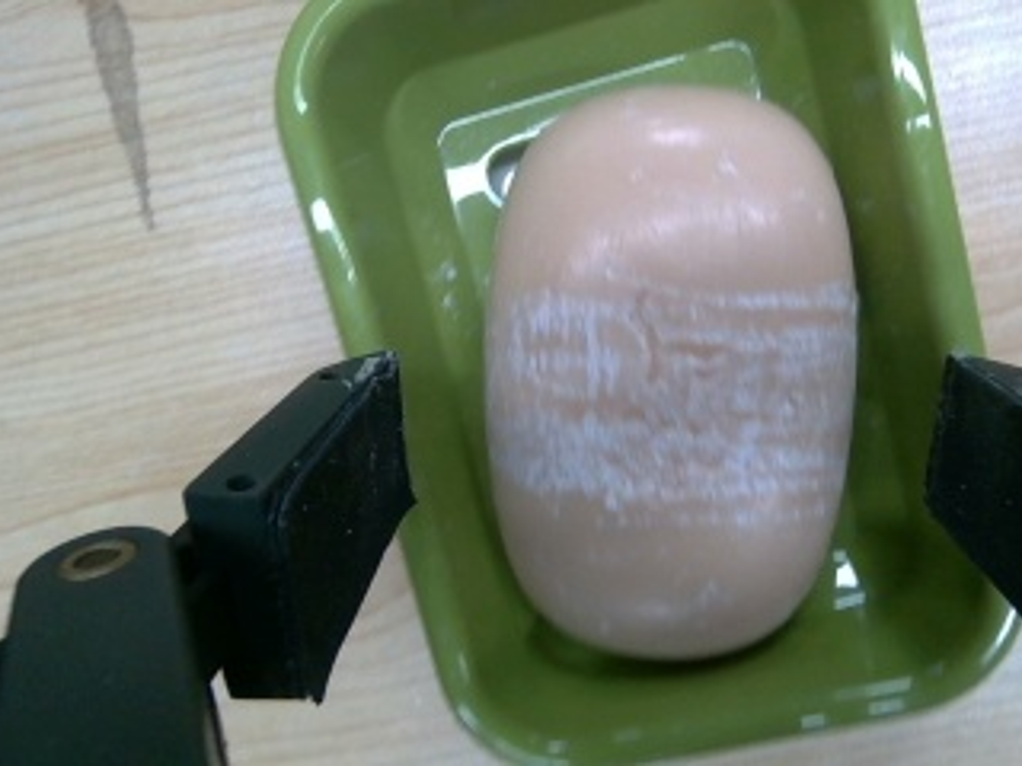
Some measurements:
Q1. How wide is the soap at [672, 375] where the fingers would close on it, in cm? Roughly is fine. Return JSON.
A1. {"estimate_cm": 5}

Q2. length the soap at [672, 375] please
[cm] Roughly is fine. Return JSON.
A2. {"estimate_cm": 8}

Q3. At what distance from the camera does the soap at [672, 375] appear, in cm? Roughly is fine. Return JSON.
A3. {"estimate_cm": 9}

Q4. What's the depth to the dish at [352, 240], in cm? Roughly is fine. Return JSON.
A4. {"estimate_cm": 11}

